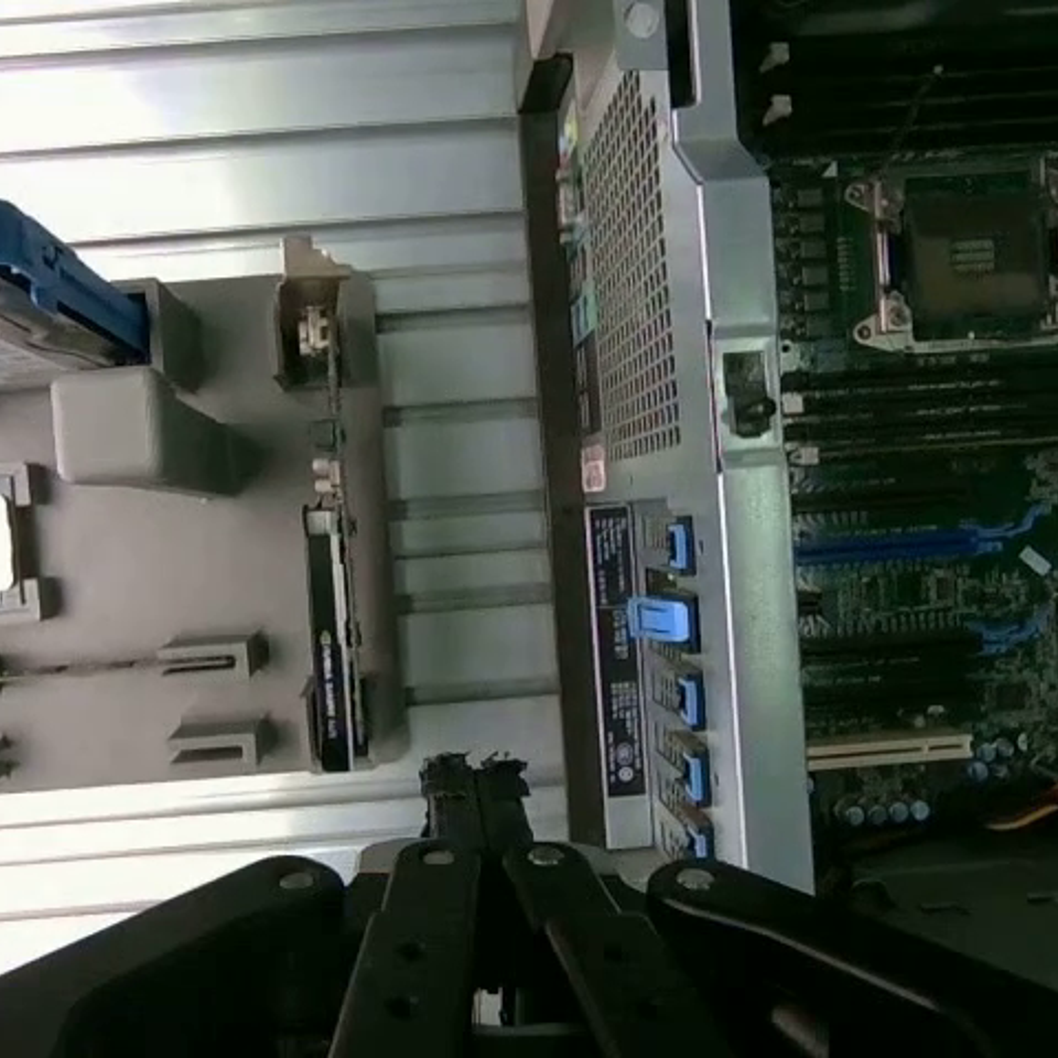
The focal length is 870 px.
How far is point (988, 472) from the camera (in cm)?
35.5
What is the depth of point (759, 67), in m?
0.341
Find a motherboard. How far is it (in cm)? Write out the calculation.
Pixel: (959, 395)
Endpoints: (947, 156), (975, 802)
Span in pixels = sqrt((975 - 947)^2 + (802 - 156)^2) = 647 px
Actual span: about 26.5 cm
Distance = focal length * actual span / span in pixels = 870 * 26.5 / 647 = 35.6 cm
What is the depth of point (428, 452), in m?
0.370
